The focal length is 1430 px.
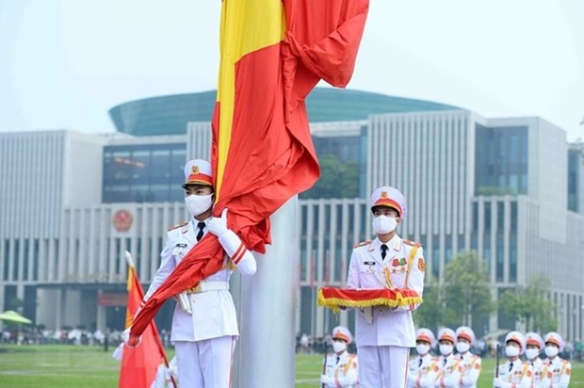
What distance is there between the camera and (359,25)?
318 inches

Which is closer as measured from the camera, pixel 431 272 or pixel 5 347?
pixel 5 347

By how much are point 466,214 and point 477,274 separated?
11243mm

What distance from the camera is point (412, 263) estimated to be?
8.70 m

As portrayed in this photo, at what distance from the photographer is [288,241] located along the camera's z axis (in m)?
8.04

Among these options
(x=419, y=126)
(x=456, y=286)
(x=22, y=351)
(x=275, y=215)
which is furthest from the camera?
(x=419, y=126)

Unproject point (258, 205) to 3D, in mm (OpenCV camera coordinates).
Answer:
(-184, 65, 7871)

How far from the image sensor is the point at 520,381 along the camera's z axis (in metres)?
15.6

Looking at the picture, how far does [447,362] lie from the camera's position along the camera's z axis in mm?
16422

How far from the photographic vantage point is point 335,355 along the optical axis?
17.1m

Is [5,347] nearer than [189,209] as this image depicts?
No

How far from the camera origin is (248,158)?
802cm

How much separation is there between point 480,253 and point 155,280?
234 ft

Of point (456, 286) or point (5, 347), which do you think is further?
point (456, 286)

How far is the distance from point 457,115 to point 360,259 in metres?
70.4

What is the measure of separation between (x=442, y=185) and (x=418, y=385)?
6352 cm

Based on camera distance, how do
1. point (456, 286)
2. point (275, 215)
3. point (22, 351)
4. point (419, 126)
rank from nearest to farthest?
point (275, 215) → point (22, 351) → point (456, 286) → point (419, 126)

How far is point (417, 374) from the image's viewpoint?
1623 cm

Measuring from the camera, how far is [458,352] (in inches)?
678

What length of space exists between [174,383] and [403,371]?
14.7ft

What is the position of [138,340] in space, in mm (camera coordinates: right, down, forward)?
(-895, 856, 8359)

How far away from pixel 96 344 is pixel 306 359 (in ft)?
61.1

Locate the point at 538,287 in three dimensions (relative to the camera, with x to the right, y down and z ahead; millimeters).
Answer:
(12635, 4808, 73375)
